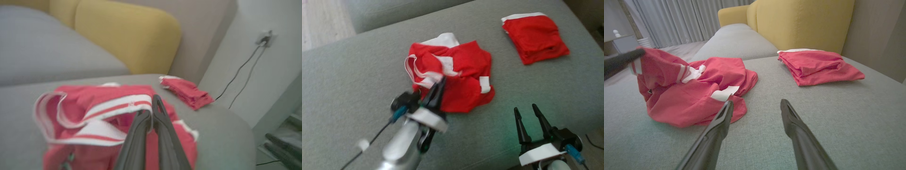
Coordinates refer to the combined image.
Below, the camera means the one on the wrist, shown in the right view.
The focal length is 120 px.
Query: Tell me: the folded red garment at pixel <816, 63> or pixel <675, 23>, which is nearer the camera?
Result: the folded red garment at pixel <816, 63>
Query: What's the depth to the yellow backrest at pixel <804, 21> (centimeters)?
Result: 51.7 centimeters
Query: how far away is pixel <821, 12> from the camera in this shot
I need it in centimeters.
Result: 49.9 centimeters
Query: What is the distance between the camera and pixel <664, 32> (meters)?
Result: 3.059 meters
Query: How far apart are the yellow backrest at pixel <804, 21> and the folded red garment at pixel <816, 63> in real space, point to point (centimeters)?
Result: 37.3 centimeters
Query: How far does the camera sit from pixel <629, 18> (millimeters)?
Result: 2245 millimeters
